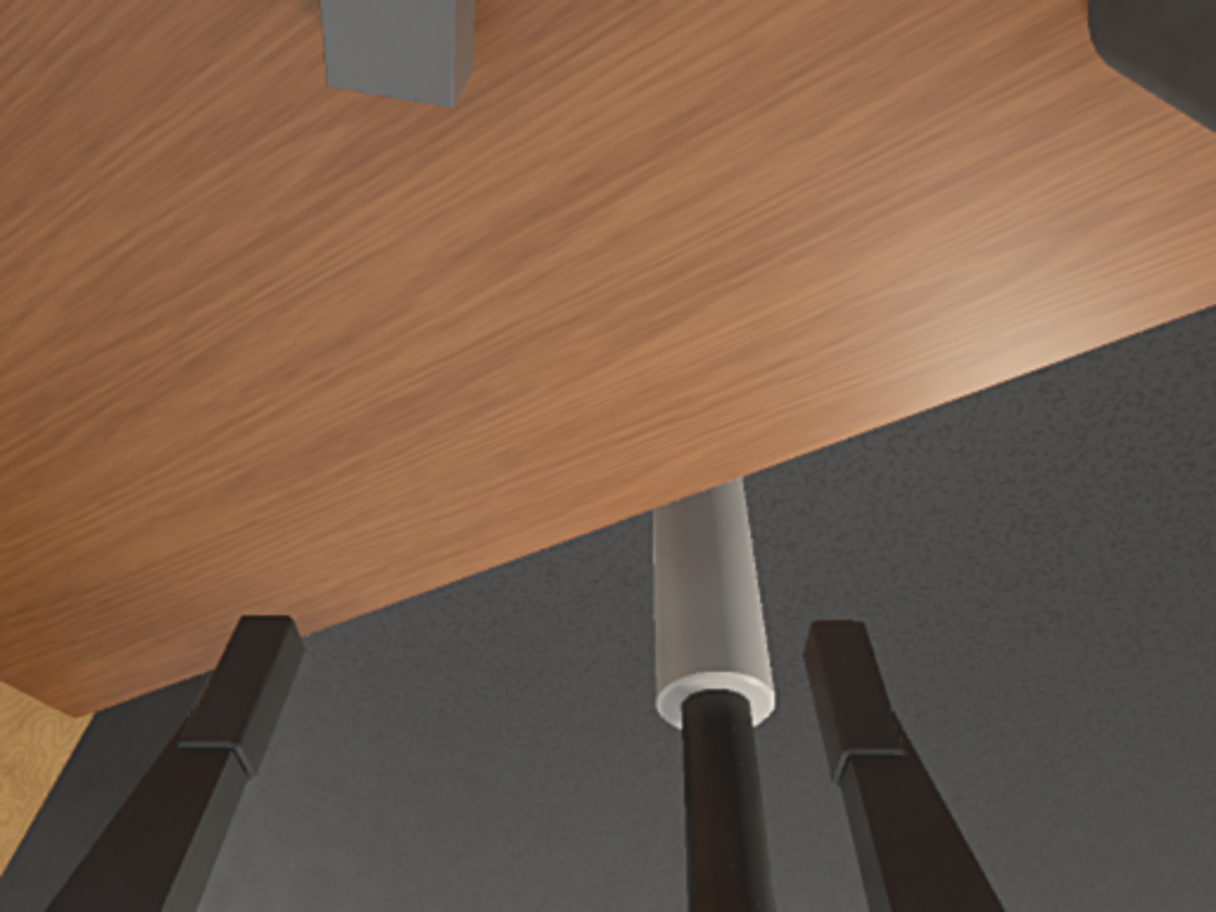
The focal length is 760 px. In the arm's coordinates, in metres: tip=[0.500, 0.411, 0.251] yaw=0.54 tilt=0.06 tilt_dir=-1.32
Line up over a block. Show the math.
Block: at (400, 48)
Spot straight below the gripper: (601, 130)
Gap right in the image ≈ -0.066 m
Gap up in the image ≈ 0.041 m
Image right, in the arm's axes = (cos(yaw), sin(yaw)) = (cos(0.54), sin(0.54)) = (0.858, 0.514)
Image up, in the arm's axes = (-sin(yaw), cos(yaw)) = (-0.514, 0.858)
Move = gap right * image right + gap up * image up = -0.066 * (0.858, 0.514) + 0.041 * (-0.514, 0.858) = (-0.078, 0.001) m
New position = tip + move = (0.500, 0.411) + (-0.078, 0.001) = (0.422, 0.412) m
Length of the move = sqrt((-0.078)^2 + 0.001^2) = 0.078 m
Lined up already (within 0.02 m)? 0.078 >= 0.02, so no
